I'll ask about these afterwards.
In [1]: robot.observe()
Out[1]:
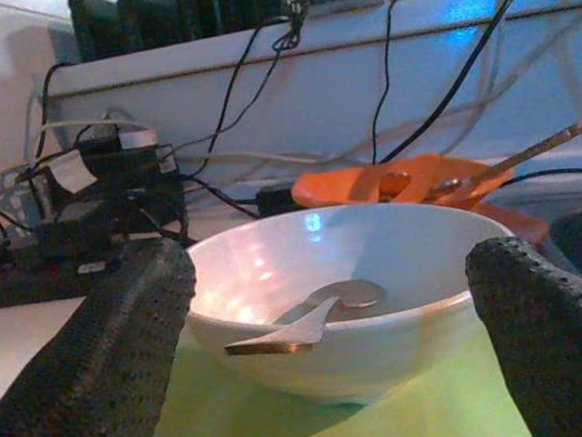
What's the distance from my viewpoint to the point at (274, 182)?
0.609 m.

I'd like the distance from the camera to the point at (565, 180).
0.514 m.

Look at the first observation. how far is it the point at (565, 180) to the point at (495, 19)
0.208 m.

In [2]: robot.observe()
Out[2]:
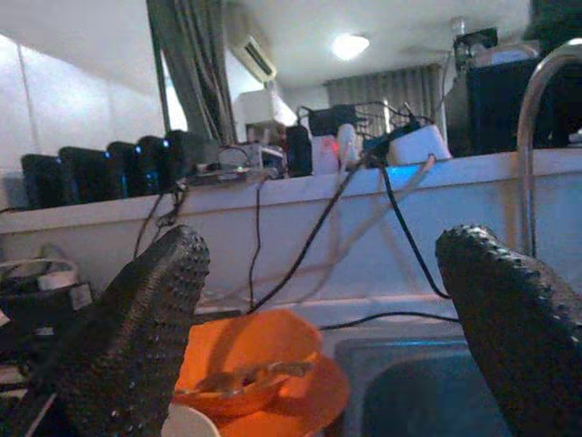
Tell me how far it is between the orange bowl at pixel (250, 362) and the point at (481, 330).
0.417 m.

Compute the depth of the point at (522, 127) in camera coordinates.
0.435 m.

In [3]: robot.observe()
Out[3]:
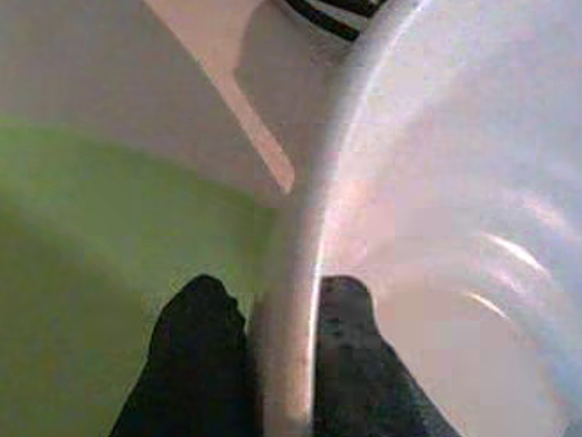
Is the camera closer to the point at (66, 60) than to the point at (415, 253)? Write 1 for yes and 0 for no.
0

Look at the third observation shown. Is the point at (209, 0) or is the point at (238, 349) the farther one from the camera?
The point at (209, 0).

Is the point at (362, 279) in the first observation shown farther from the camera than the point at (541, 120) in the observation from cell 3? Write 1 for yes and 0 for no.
1

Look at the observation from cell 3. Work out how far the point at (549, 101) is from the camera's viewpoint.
0.144 m.

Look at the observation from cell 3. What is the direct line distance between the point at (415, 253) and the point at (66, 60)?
0.109 m.

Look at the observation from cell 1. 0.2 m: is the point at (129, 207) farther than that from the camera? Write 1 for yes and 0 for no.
1

